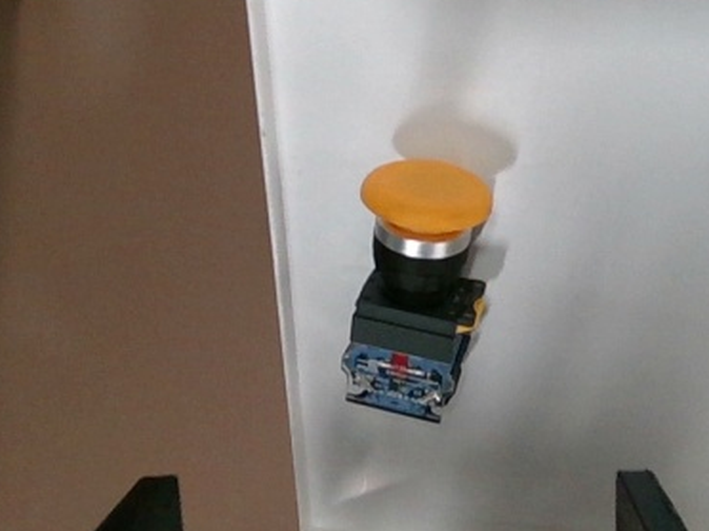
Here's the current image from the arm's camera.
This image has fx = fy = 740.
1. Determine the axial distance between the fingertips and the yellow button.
That'd be 0.063 meters.
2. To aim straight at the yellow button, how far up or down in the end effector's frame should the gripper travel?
Nudge it 0.058 meters up.
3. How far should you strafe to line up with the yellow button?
I'd say 0.006 meters right.
